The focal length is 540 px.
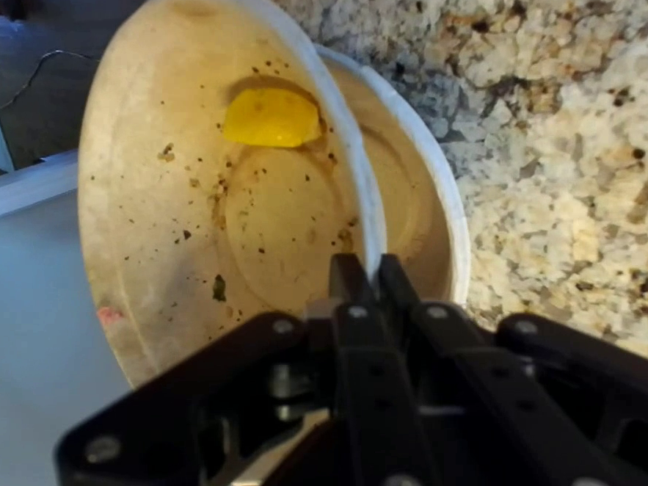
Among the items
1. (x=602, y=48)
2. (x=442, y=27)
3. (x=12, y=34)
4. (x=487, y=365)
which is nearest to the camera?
(x=487, y=365)

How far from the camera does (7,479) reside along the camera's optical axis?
68.8cm

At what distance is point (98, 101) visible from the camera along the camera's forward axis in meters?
0.232

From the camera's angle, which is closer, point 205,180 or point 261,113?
point 261,113

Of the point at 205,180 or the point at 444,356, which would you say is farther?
the point at 205,180

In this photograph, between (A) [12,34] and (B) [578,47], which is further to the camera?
(A) [12,34]

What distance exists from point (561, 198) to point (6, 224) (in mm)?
1509

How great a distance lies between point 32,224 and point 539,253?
4.748ft

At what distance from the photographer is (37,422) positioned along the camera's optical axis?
77.3 cm

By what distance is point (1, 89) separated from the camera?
3.269 meters

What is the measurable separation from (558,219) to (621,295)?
4.3 cm

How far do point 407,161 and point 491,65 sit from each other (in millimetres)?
64

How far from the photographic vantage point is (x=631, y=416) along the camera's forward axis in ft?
0.352

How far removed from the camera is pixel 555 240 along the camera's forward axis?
10.50 inches

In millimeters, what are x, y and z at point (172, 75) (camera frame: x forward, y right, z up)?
(230, -67, 73)

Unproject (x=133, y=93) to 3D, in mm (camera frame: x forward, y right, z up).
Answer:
(234, -85, 67)

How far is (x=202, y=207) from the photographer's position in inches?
10.69

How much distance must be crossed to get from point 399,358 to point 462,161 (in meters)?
0.195

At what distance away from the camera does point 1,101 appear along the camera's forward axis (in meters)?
3.346

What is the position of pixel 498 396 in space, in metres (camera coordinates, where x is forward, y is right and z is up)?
(0.094, 0.029, -0.026)

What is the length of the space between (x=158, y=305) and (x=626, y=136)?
0.222 metres

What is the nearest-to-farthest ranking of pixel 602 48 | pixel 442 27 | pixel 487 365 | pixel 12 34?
pixel 487 365, pixel 602 48, pixel 442 27, pixel 12 34

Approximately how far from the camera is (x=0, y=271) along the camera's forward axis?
1.168m
